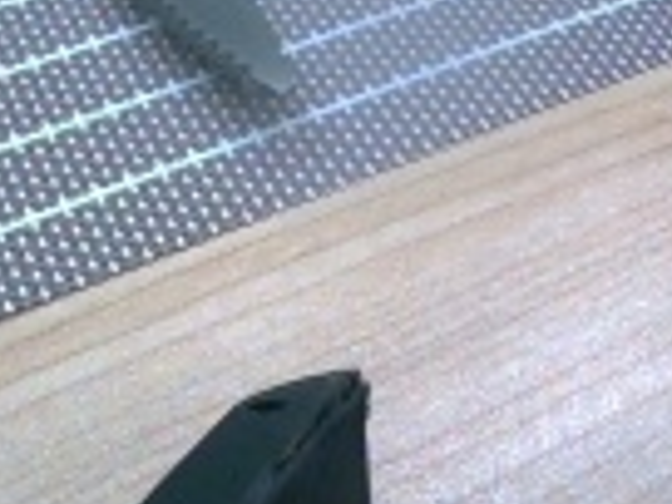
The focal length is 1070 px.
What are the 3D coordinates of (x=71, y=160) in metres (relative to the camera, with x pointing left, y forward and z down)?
(0.030, 0.142, -0.010)

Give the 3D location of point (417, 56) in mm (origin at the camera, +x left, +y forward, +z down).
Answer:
(-11, 148, -26)

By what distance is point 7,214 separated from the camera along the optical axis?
0.453 ft

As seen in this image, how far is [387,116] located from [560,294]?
0.035m

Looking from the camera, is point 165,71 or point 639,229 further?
point 165,71

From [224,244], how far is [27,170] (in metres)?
0.027

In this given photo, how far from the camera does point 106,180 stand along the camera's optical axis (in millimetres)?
140

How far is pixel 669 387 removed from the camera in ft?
0.369

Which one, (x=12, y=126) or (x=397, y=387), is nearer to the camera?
(x=397, y=387)

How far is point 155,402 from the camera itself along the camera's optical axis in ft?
0.393

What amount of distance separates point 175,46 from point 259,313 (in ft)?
0.148

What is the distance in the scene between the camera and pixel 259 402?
0.291 ft

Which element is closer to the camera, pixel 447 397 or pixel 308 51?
pixel 447 397

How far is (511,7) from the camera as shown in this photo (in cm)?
15.2

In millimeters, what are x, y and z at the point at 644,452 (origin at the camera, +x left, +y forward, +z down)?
(-32, 108, 21)

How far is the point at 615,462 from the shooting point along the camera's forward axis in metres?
0.108

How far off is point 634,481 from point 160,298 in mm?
57

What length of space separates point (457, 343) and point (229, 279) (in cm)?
2.7

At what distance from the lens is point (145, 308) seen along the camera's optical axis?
0.127 metres

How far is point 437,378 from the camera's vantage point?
0.117m

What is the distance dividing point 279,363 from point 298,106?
0.126 feet
